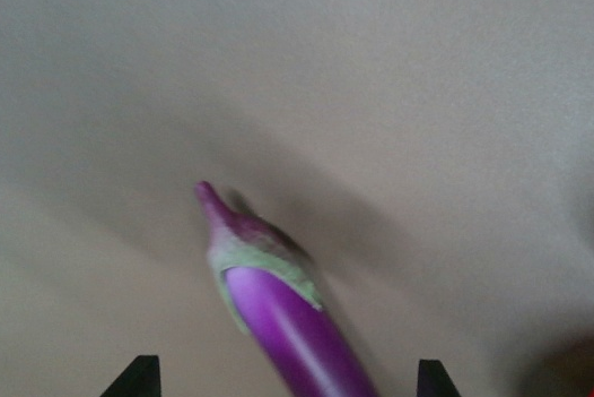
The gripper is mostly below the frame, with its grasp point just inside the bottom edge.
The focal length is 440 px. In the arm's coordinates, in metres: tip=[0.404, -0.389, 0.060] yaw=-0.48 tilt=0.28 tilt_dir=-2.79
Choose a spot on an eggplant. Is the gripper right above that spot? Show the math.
Eggplant: at (303, 348)
Spot straight below the gripper: (313, 323)
Offset right in the image ≈ -0.004 m
Offset up in the image ≈ -0.010 m
Image right, in the arm's axes = (cos(yaw), sin(yaw)) = (cos(-0.48), sin(-0.48)) = (0.887, -0.462)
Image up, in the arm's axes = (-sin(yaw), cos(yaw)) = (0.462, 0.887)
Move = offset right * image right + offset up * image up = -0.004 * (0.887, -0.462) + (-0.010) * (0.462, 0.887) = (-0.008, -0.007) m
Goal = tip + move = (0.404, -0.389) + (-0.008, -0.007) = (0.396, -0.396) m
Distance to move = sqrt((-0.008)^2 + (-0.007)^2) = 0.011 m
Lined up (within 0.02 m)? 0.011 < 0.02, so yes
